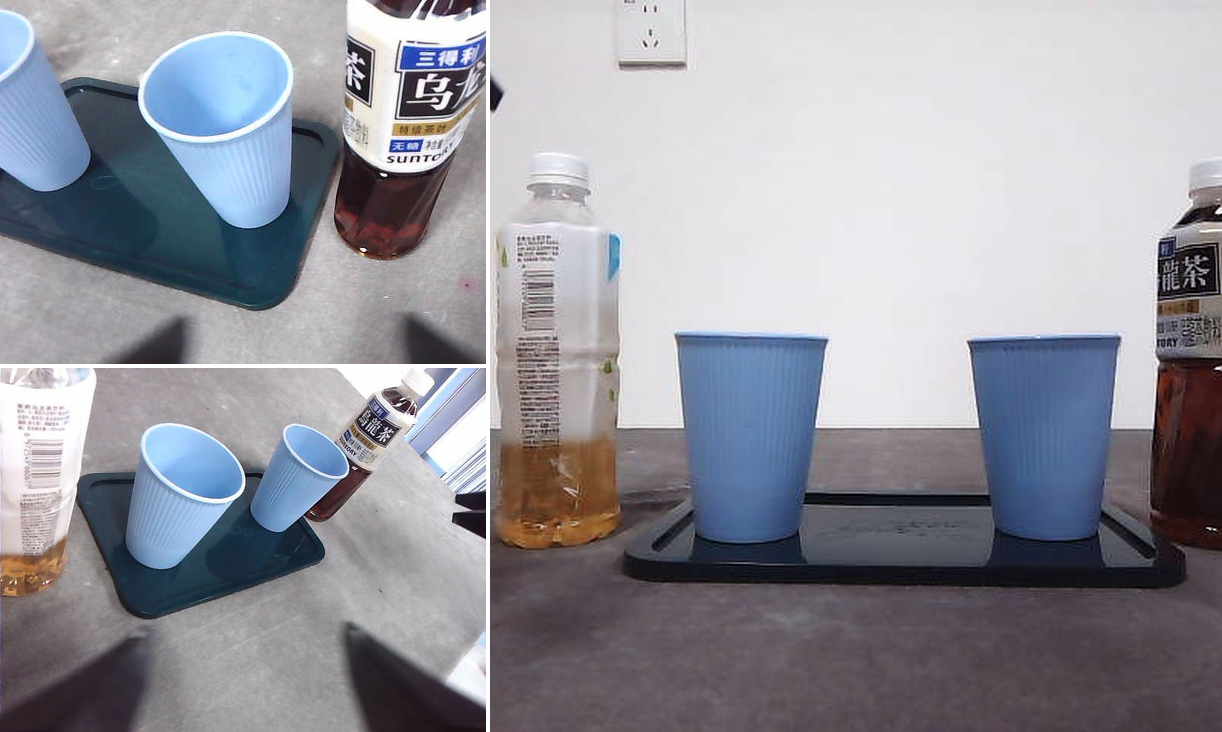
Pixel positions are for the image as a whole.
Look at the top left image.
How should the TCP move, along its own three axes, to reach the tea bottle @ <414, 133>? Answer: 52 mm to the right, then 42 mm up, then 82 mm forward
